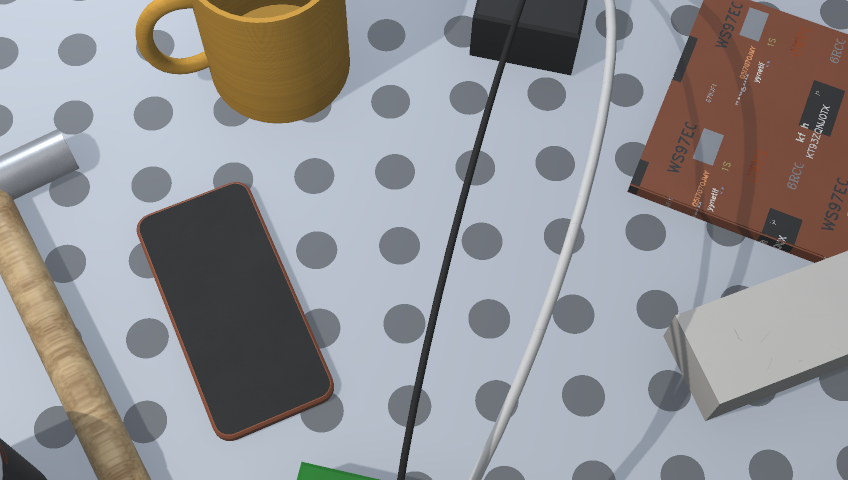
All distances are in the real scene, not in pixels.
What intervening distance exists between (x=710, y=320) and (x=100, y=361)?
347mm

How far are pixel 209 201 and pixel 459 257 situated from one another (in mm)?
154

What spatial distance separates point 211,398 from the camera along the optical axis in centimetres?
68.4

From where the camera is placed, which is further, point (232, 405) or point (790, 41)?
point (790, 41)

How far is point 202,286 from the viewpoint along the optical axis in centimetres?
71.1

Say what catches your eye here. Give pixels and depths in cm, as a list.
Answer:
- mug (261, 53): 69.0 cm

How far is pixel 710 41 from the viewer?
0.78 m

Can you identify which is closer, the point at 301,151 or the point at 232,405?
the point at 232,405

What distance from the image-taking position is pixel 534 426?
0.69 metres

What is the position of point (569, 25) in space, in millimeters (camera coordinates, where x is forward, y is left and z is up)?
(741, -88, 130)

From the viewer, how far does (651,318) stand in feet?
2.35

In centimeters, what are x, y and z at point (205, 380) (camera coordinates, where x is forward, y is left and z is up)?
(68.8, 12.3, -7.9)

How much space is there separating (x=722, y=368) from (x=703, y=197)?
11.8 cm

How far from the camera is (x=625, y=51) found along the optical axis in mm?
789

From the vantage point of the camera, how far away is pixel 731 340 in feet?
2.21

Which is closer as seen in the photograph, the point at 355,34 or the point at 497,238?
the point at 497,238

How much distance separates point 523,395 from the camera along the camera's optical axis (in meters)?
0.70

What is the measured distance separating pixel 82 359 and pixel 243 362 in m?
0.09
